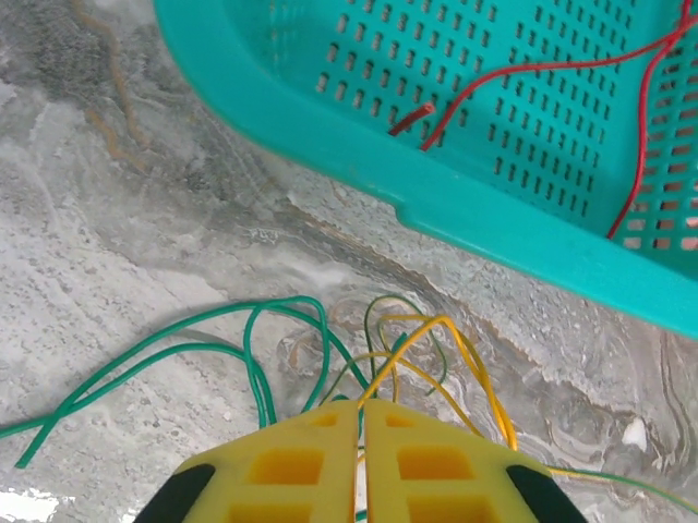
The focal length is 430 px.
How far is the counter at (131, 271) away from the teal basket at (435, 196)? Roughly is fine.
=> about 13 cm
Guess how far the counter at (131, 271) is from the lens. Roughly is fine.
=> about 17 cm
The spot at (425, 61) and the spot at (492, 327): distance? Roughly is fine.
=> about 14 cm
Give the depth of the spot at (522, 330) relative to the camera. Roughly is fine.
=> about 23 cm
